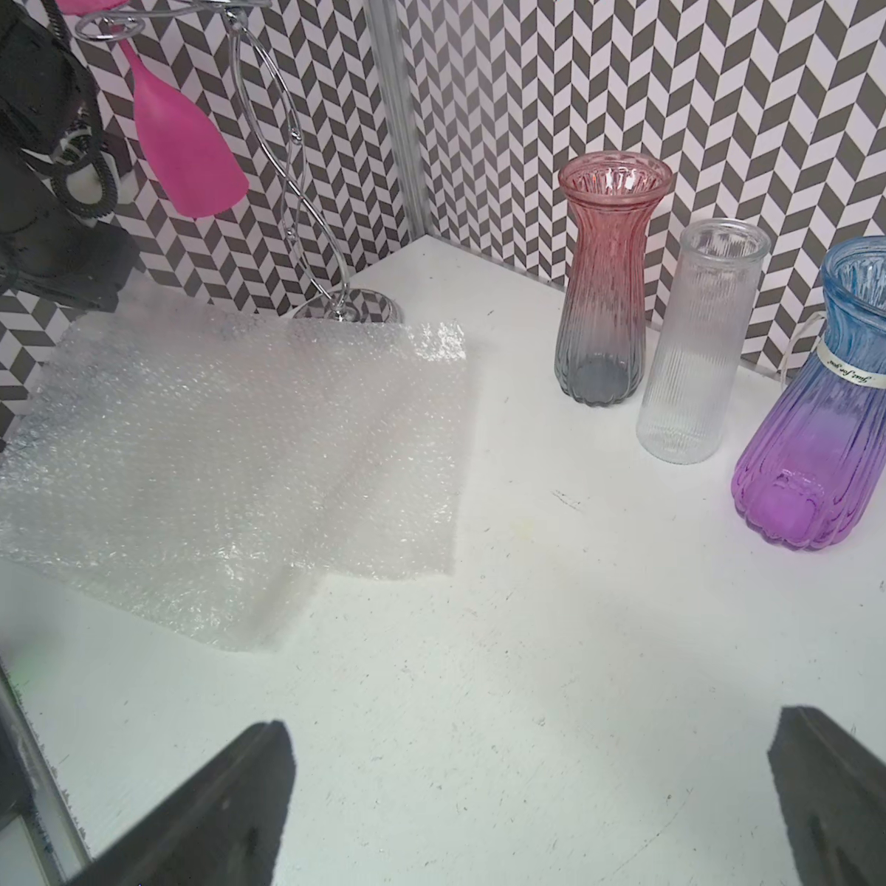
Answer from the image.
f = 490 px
Estimate how far the blue-purple vase at (831, 459) sits to the left or right of the gripper tips. (Unit: cm) -> Probably 25 cm to the right.
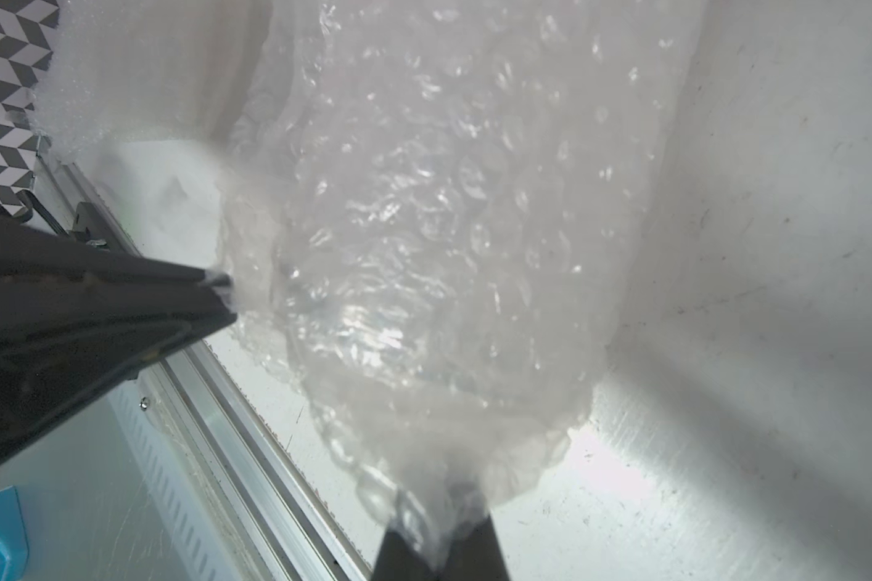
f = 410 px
Estimate how far the metal rail at (203, 435) sits to the left or right of the gripper tips. (Unit: cm) -> Probably 13 cm to the left.
